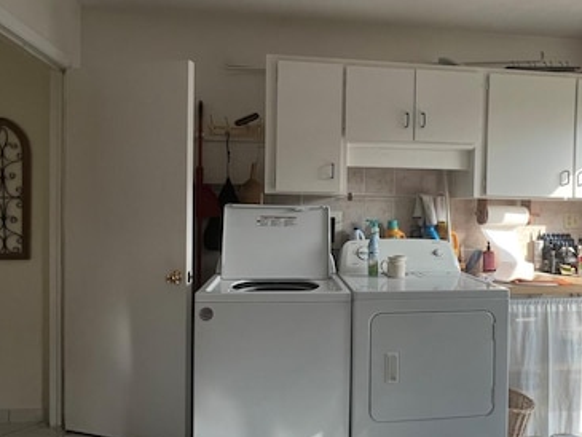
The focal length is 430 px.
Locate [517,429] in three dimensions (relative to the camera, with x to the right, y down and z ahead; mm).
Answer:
(1145, 1060, 2086)

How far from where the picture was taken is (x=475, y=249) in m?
2.68

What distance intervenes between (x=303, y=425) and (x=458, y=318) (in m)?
0.83

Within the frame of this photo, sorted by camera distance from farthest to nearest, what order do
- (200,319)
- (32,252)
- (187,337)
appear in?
1. (32,252)
2. (187,337)
3. (200,319)

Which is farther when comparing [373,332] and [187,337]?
[187,337]

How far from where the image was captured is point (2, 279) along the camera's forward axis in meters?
2.72

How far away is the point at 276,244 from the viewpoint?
2393 millimetres

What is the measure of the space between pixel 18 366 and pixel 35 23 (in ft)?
6.25

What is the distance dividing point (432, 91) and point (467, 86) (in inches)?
8.3

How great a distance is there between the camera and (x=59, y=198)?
8.29ft

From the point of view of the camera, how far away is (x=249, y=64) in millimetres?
2636

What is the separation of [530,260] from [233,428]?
2091mm

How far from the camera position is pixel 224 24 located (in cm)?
265

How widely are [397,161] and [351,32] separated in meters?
0.88

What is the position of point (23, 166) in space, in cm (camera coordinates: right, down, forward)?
(-153, -30, 268)

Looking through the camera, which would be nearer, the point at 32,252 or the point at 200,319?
the point at 200,319

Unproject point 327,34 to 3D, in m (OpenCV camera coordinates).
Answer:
(0.24, -1.13, 2.65)

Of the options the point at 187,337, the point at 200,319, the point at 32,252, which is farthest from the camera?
the point at 32,252

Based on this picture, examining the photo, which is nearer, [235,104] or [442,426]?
[442,426]

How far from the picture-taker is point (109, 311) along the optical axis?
2.37m

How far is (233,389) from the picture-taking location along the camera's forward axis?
1.89m

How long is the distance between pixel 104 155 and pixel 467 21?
222cm

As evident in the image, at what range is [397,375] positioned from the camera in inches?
74.1
